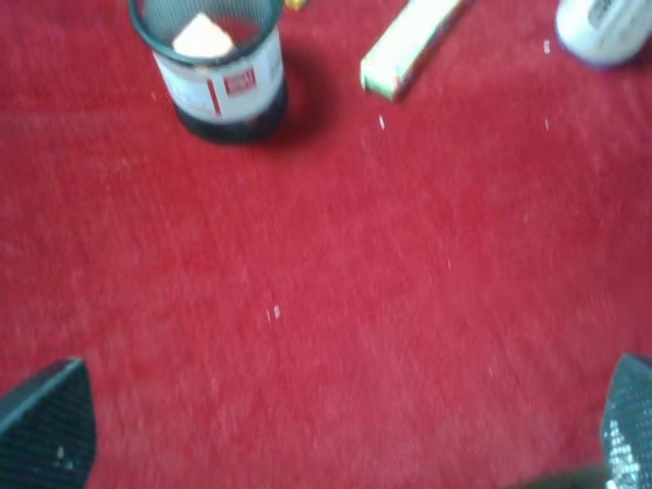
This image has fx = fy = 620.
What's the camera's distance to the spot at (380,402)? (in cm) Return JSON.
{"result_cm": 37.6}
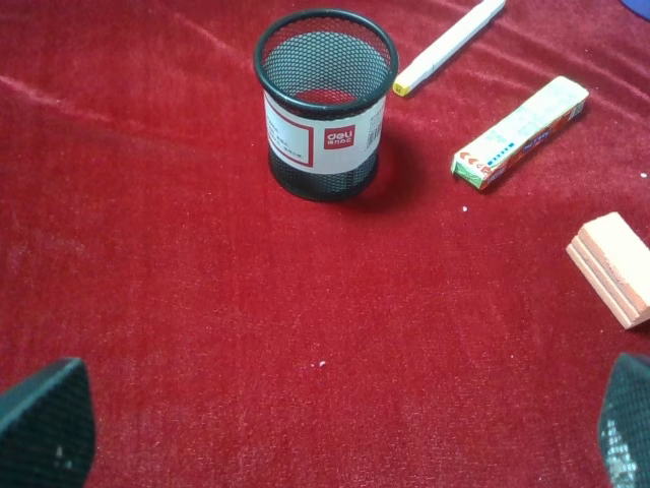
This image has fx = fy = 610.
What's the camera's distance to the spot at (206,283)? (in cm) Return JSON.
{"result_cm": 40.3}
